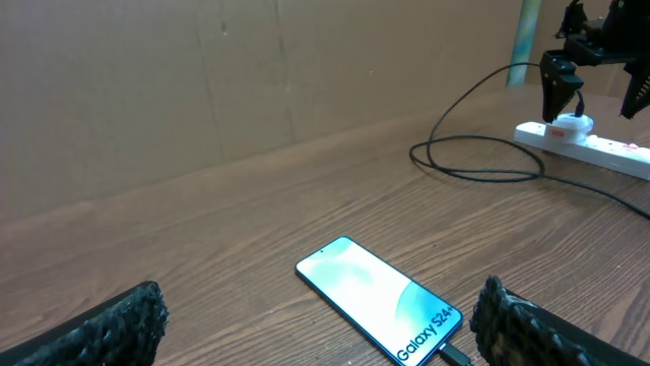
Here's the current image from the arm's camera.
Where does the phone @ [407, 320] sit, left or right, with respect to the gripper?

Right

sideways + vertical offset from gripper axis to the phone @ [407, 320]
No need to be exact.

Right: 0.07 metres; down: 0.15 metres

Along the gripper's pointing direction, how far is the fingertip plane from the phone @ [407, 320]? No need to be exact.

About 0.13 metres

